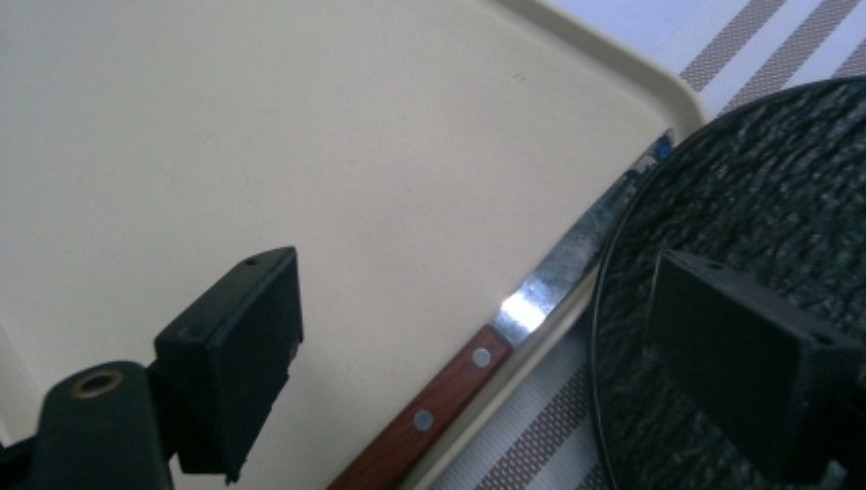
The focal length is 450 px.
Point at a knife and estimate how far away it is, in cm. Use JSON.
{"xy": [382, 464], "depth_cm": 14.0}
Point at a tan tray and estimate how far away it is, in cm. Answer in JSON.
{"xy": [399, 135], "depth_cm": 19.0}
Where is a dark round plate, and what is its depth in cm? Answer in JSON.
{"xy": [750, 201], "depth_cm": 14.9}
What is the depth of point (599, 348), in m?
0.132
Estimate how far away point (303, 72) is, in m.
0.207
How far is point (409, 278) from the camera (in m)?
0.168
